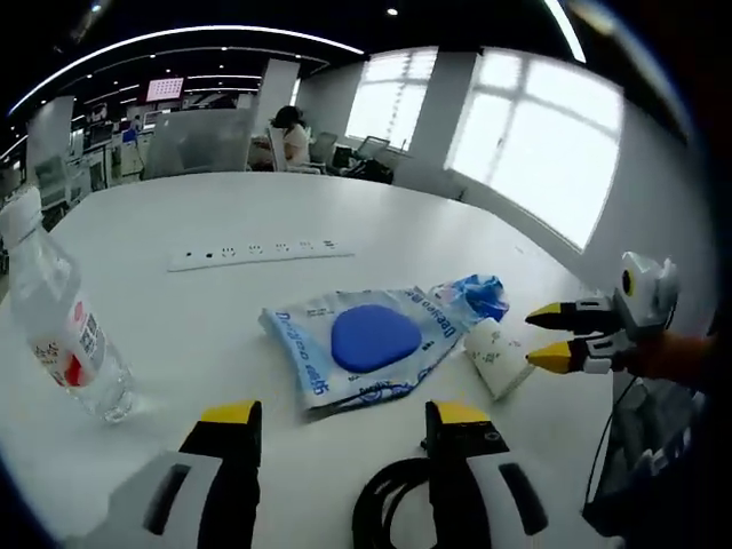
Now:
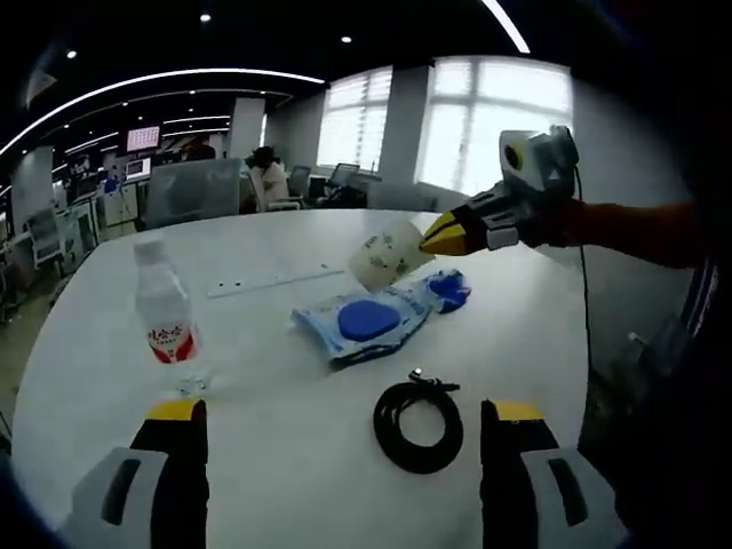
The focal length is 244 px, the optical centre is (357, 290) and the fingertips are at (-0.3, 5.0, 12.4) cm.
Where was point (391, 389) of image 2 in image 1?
[390, 466]
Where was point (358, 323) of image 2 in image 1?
[361, 343]
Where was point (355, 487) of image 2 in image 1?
out of view
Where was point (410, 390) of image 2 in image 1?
[415, 469]
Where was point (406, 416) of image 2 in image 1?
[404, 510]
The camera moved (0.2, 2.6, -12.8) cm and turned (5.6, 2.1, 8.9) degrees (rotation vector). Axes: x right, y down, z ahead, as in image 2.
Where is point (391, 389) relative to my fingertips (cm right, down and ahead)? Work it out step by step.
Match in image 1: (390, 466)
Lens distortion: too large to triangulate
Depth by eye: about 26.5 cm
Right of the camera: about 3.9 cm
Down from the camera: about 11.5 cm
From the fingertips = (right, down, depth) - fingertips = (3.9, 11.5, 26.5) - (-0.3, 5.0, 12.4) = (4.2, 6.5, 14.1) cm
Between the fingers? no
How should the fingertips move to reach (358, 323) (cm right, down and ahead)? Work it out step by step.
Match in image 1: (361, 343)
Lens distortion: small
Without the rotation = (361, 343) rotated by (-5.6, -2.1, -8.9) degrees = (362, 368)
Shift in y = 368 - 323 = 45 px
Pixels from centre = 368 - 290 = 78 px
Depth = (focal length * move down - pixels from centre * move ahead) / shift = (244 * 2.6 - 78 * (-12.8)) / 45 = (634.4 - (-998.4)) / 45 = 1632.8 / 45 = 36.3 cm
Right of the camera = (x - centre x) * depth / focal length = (358 - 357) * 36.3 / 244 = 0.1 cm
Down from the camera = (y - centre y) * depth / focal length = (323 - 290) * 36.3 / 244 = 4.9 cm
From the fingertips = (right, down, depth) - fingertips = (0.1, 4.9, 36.3) - (-0.3, 5.0, 12.4) = (0.4, -0.1, 23.9) cm
Between the fingers? no
